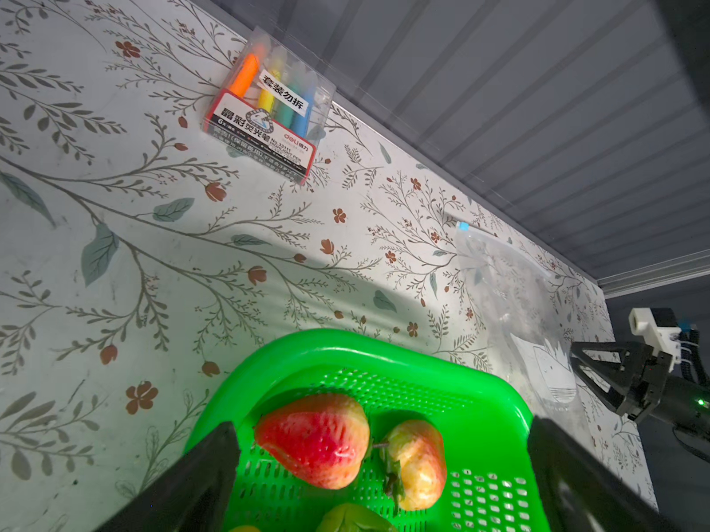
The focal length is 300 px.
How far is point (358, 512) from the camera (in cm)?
19.4
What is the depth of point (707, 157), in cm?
44.3
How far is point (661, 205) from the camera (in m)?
0.536
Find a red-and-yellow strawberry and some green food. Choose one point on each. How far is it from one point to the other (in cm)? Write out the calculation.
Red-and-yellow strawberry: pixel (314, 433), depth ~ 18.4 cm
Green food: pixel (353, 512), depth ~ 19.3 cm
Gap in the image plane ~ 5.7 cm
Depth gap = 19.3 - 18.4 = 0.9 cm
Distance = sqrt(gap in the image plane**2 + depth gap**2) = sqrt(5.7**2 + 0.9**2) = 5.8 cm
